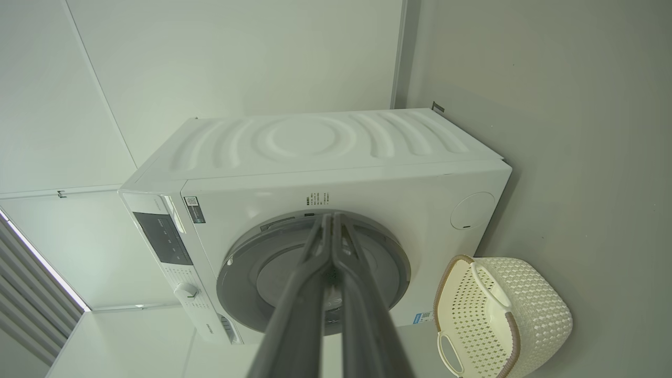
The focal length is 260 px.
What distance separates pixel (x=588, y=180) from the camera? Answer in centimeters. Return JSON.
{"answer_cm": 41.4}
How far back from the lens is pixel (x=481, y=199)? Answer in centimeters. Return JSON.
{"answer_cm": 58.1}
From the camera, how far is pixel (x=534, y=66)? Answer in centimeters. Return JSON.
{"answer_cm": 50.4}
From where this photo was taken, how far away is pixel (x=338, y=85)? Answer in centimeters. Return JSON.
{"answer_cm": 103.0}
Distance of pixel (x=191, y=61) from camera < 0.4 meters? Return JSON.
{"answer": false}
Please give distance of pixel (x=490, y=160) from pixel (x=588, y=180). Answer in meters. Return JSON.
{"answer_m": 0.188}
